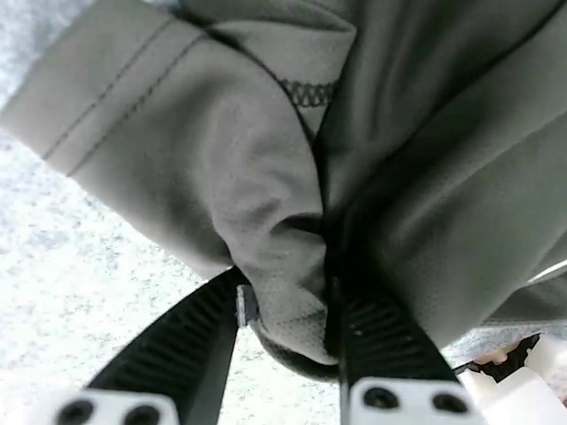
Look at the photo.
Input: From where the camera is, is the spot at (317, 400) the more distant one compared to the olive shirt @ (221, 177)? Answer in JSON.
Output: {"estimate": true}
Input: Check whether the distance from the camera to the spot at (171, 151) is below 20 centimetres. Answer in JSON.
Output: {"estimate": true}
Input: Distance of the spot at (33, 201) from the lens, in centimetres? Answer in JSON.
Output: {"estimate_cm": 12}
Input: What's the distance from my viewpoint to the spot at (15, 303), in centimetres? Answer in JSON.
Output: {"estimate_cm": 14}
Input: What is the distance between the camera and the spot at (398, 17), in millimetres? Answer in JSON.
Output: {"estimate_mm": 104}
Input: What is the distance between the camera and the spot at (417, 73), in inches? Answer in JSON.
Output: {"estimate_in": 4}
